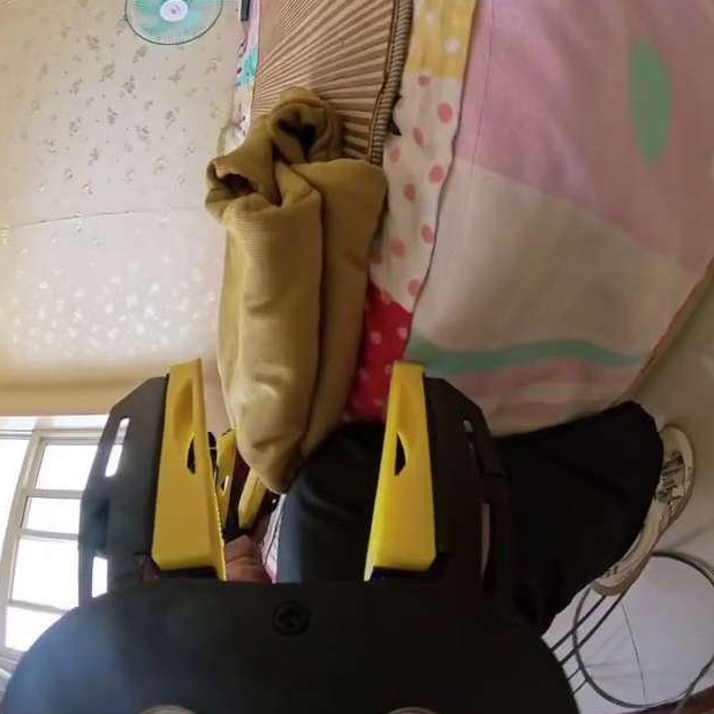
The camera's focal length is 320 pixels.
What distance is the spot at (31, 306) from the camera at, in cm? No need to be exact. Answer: Its depth is about 144 centimeters.
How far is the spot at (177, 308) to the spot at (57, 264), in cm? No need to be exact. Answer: About 90 centimeters.
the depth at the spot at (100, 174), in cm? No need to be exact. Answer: 123 centimeters from the camera.
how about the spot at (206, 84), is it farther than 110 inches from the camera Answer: No
